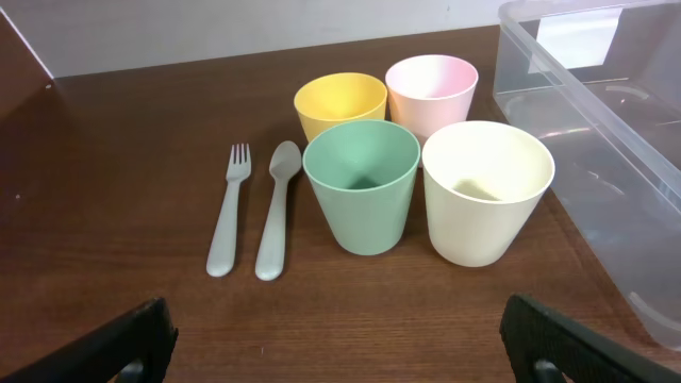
what sideways direction should the container @ (623, 43) move in to be centred in the image horizontally?
left
Assuming the white spoon @ (287, 161) stays put, should the white fork @ (220, 254) be carried down or up in the picture to reach it?
up
Please indicate whether the gripper jaws are to the right or left of the white fork @ (220, 254) in the image.
right
what side of the gripper is the white spoon @ (287, 161) on, horizontally speaking, in this image?
left
gripper too close to the pink cup @ (431, 80). which way should it move sideways, left or right?
left
